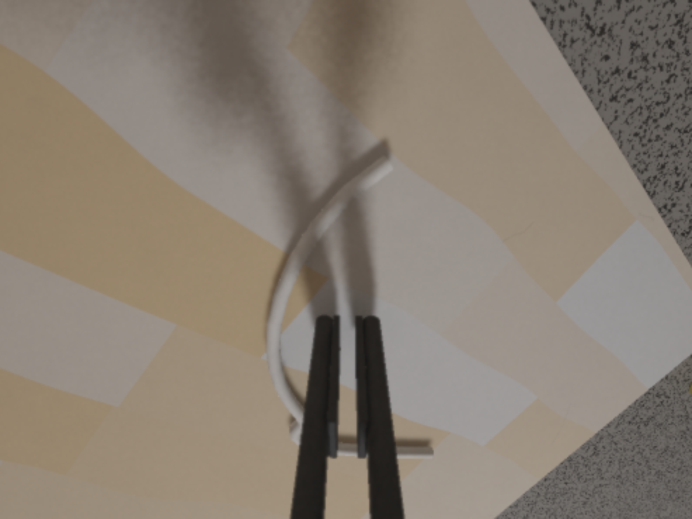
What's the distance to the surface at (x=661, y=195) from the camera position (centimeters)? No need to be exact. Looks like 13 cm.
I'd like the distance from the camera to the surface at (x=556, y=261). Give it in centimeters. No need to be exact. It's about 13 cm away.
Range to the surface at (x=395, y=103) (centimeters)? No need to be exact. Roughly 9 cm from the viewpoint.
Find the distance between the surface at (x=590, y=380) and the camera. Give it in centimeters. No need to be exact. Roughly 17 cm.
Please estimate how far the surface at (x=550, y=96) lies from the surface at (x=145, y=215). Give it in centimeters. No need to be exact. 12 cm
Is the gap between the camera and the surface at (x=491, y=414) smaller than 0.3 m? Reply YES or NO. YES
